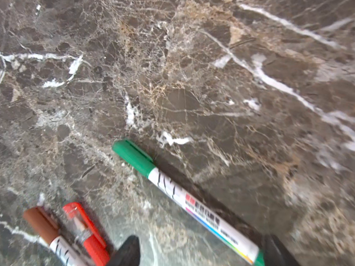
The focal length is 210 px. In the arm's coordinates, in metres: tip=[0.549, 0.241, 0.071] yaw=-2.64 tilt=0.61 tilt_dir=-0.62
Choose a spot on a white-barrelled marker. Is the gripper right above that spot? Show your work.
White-barrelled marker: at (187, 203)
Going straight down, the gripper lands at: (222, 188)
Gap right in the image ~ -0.024 m
Gap up in the image ~ -0.010 m
Image right, in the arm's axes = (cos(yaw), sin(yaw)) = (cos(-2.64), sin(-2.64)) = (-0.877, -0.481)
Image up, in the arm's axes = (-sin(yaw), cos(yaw)) = (0.481, -0.877)
Move = gap right * image right + gap up * image up = -0.024 * (-0.877, -0.481) + (-0.010) * (0.481, -0.877) = (0.016, 0.020) m
New position = tip + move = (0.549, 0.241) + (0.016, 0.020) = (0.565, 0.261) m
Distance to move = sqrt(0.016**2 + 0.020**2) = 0.026 m
Lined up (within 0.02 m)? 0.026 >= 0.02, so no
